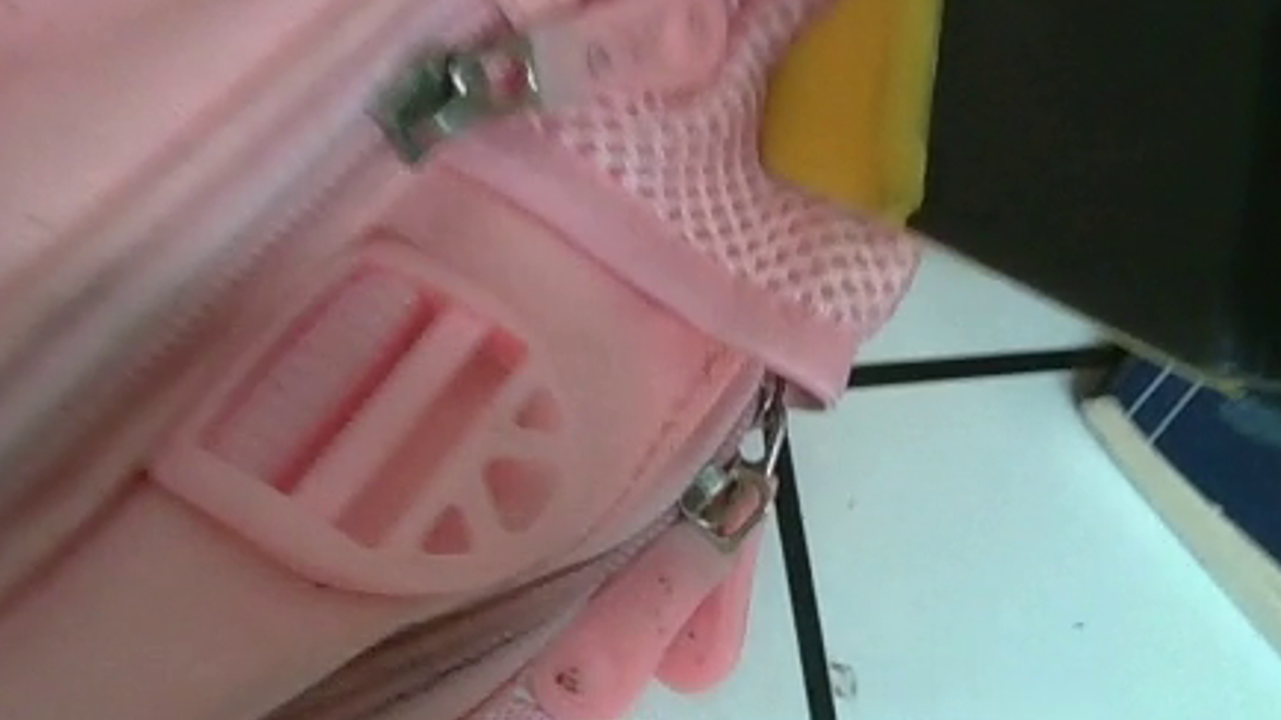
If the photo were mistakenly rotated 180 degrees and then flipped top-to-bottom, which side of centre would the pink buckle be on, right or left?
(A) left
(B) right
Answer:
(B) right
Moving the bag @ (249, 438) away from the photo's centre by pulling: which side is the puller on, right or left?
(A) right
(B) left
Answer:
(B) left
